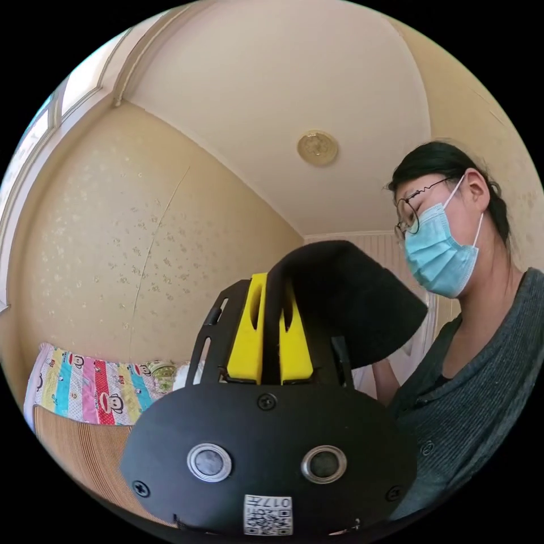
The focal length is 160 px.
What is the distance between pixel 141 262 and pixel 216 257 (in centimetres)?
77.7

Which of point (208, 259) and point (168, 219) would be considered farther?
point (208, 259)

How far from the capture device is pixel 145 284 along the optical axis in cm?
114.8

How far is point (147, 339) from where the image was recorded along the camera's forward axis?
1.149 metres

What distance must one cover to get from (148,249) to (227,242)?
85.5cm

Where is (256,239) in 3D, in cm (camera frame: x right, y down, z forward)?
(-24.3, -49.1, 205.8)

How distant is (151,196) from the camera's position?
1.060 m

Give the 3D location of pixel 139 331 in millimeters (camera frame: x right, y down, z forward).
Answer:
(-1254, 505, 1096)

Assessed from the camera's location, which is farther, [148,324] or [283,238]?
[283,238]

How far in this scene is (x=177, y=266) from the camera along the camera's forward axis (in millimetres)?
1360

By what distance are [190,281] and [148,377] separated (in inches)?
40.18

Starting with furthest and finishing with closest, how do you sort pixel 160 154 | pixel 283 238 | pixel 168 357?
pixel 283 238, pixel 168 357, pixel 160 154

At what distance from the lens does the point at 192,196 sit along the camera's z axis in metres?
1.360

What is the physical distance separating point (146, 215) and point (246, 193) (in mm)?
1208

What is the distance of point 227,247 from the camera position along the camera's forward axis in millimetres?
1747

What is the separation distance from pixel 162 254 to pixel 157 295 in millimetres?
387

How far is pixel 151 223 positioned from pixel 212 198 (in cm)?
69.6

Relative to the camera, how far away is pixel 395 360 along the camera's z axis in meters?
1.820

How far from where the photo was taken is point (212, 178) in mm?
1475

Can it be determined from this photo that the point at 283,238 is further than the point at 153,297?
Yes

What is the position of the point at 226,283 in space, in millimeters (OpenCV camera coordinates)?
(-560, 74, 1788)

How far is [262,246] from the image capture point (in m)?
2.139

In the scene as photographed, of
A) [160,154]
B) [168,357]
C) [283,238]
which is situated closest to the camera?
[160,154]
